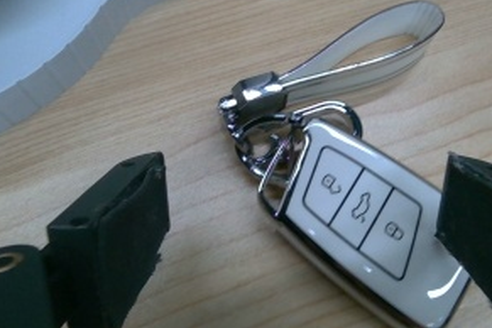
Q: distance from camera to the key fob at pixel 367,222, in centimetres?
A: That's 10.4 cm.
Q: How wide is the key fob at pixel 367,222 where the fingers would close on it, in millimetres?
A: My estimate is 37 mm.
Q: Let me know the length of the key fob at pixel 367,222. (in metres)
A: I make the key fob at pixel 367,222 about 0.053 m.
